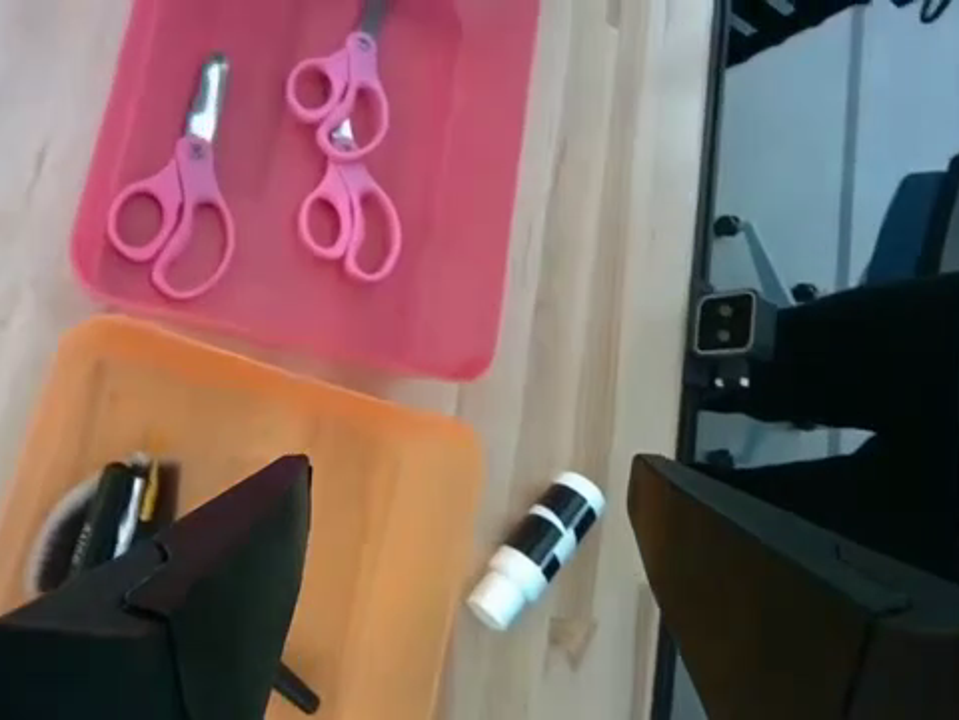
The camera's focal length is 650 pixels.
From the jaws, how far left or right is the orange tray @ 144,391? Roughly is fine.

The left/right gap between the gripper fingers and the orange tray @ 144,391 measures 0.13m left.

Tell me whether the jaws would still fall short of the orange tray @ 144,391 once pushed 0.4m along their axis.

no

